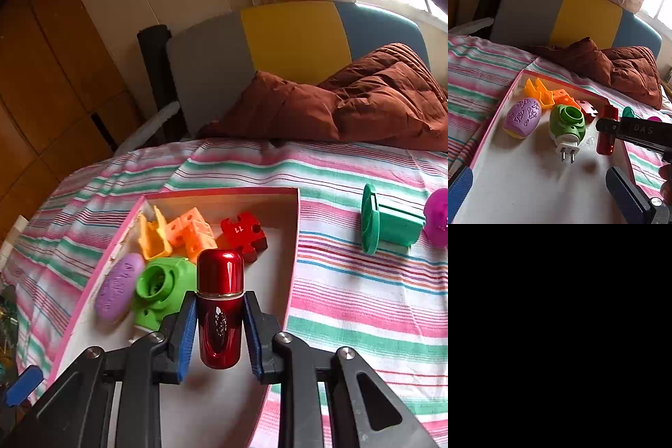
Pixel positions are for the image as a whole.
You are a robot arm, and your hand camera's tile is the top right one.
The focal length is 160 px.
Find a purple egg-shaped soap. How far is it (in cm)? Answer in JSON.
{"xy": [523, 117], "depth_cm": 20.6}
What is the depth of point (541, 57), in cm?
46.0
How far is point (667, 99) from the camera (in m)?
0.614
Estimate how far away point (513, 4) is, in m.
0.808
